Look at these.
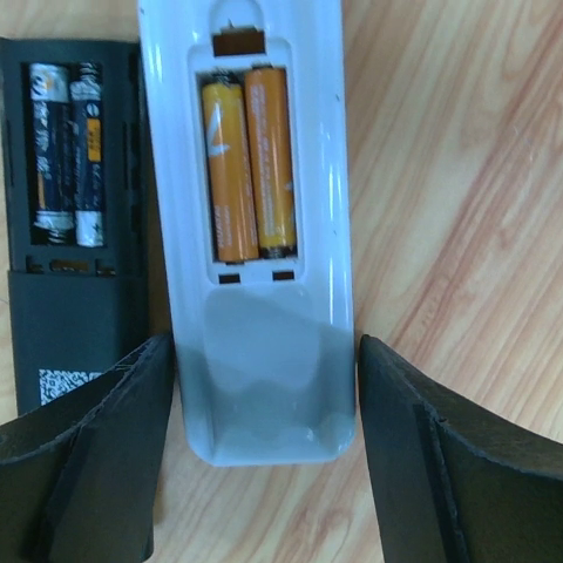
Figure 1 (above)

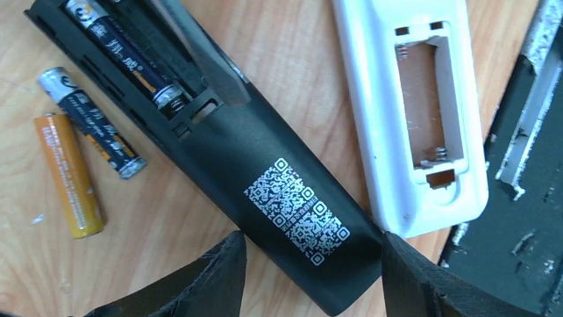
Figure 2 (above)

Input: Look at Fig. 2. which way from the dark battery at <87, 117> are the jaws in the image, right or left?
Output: right
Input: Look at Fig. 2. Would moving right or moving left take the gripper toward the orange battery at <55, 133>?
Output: left
